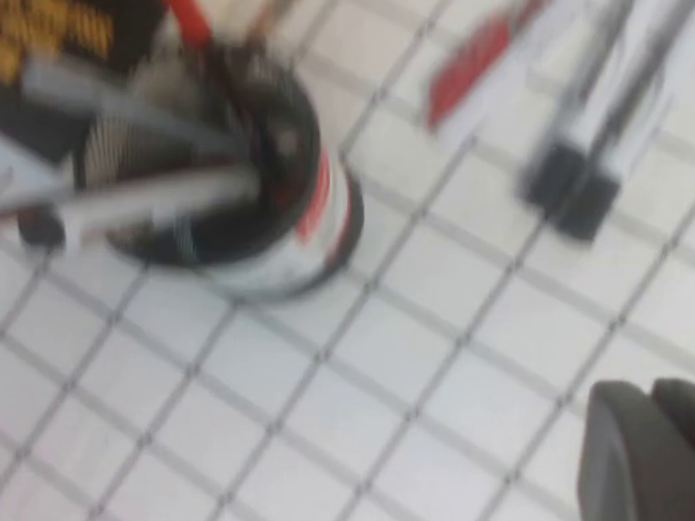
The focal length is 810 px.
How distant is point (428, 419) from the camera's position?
346 millimetres

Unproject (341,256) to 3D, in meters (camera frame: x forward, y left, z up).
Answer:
(0.337, 0.003, 0.002)

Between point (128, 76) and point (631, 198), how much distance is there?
216 mm

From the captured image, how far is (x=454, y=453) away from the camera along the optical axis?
341mm

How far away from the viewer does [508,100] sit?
1.200 feet

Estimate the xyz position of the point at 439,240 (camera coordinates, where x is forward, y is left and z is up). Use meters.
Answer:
(0.360, -0.041, 0.009)

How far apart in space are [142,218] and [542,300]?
16.9 centimetres

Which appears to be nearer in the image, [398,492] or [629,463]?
[629,463]

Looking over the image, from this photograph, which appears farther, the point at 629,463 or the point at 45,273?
the point at 45,273

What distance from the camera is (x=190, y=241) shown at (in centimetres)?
30.3

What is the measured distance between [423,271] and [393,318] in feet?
0.08

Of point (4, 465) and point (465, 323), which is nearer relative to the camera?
point (465, 323)

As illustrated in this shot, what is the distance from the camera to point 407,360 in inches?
13.88

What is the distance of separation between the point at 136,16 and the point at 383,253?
0.15 m

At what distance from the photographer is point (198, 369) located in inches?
14.66

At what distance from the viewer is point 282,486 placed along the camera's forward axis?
0.35 m

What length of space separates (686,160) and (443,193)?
0.10 m

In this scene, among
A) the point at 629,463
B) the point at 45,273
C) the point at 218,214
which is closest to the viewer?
the point at 629,463

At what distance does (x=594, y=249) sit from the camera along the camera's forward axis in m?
0.34

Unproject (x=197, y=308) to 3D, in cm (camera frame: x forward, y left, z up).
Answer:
(37.8, 7.0, -2.3)

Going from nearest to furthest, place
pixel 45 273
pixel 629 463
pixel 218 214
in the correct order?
pixel 629 463 → pixel 218 214 → pixel 45 273

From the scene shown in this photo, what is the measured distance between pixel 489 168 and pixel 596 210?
0.05m

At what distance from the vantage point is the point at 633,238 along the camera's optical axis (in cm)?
34.2
